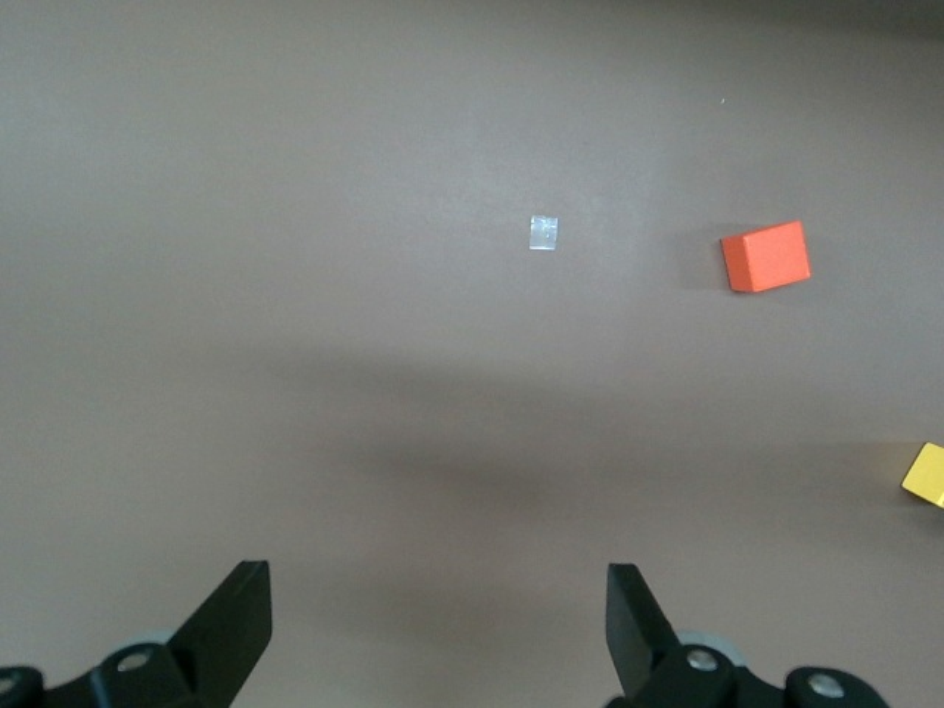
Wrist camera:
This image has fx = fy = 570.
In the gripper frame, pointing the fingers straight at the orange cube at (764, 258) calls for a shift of 10.0 inches right and 4.7 inches up.
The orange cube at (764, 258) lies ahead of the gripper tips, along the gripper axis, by 13.0 inches.
